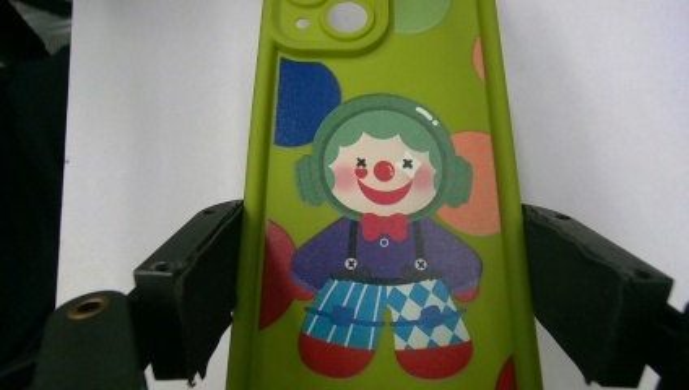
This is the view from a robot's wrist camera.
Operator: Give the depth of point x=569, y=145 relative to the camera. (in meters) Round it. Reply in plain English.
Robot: Point x=569, y=145 appears at a camera distance of 0.18 meters.
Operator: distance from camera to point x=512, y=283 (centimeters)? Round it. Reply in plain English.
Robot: Point x=512, y=283 has a depth from the camera of 8 centimeters.
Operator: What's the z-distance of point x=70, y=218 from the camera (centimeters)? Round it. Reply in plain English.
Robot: Looking through the camera, point x=70, y=218 is about 18 centimeters away.
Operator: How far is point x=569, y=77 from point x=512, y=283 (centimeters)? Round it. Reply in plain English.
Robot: The distance of point x=569, y=77 from point x=512, y=283 is about 16 centimeters.
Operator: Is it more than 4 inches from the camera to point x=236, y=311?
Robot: No
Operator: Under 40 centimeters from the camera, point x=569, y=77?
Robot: Yes
